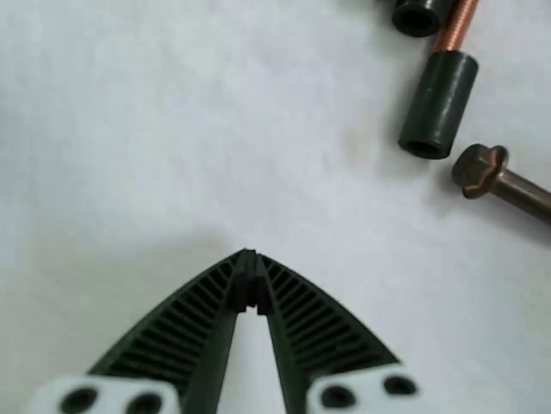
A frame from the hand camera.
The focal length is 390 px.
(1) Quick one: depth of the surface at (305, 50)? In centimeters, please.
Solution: Approx. 15.3 centimeters.
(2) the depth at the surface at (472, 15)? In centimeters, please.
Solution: Approx. 14.6 centimeters.
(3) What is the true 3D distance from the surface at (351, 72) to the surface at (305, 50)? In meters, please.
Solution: Approx. 0.020 meters.
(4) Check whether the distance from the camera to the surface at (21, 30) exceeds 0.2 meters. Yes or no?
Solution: No.
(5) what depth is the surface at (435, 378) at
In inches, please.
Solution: Approx. 5.3 inches.
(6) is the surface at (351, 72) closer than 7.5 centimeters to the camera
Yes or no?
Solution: No.
